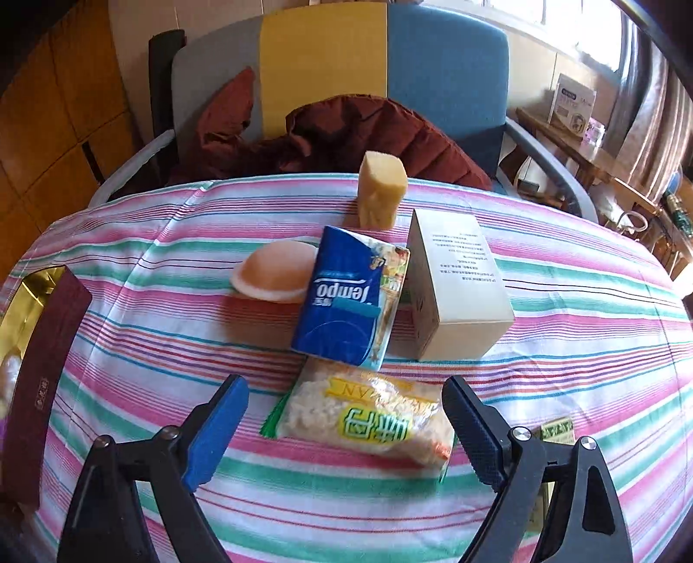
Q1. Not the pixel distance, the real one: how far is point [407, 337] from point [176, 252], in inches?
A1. Just about 9.2 in.

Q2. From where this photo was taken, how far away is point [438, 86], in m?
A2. It's about 0.533 m away.

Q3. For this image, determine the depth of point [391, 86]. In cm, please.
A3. 55.9 cm, roughly.

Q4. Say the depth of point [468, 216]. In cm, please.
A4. Around 18.0 cm.

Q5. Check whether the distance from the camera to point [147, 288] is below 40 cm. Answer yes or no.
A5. Yes

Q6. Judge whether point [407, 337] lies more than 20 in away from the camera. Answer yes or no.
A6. No

